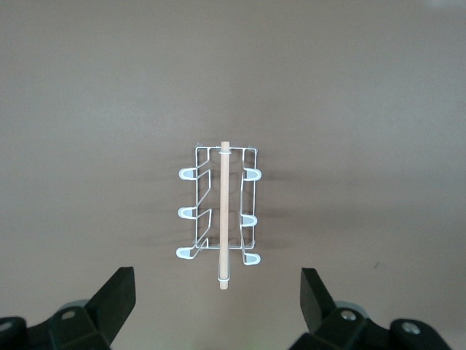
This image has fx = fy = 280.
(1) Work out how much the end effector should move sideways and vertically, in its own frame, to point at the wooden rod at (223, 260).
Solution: 9 mm to the left and 103 mm down.
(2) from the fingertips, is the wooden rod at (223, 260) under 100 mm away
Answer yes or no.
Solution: No.
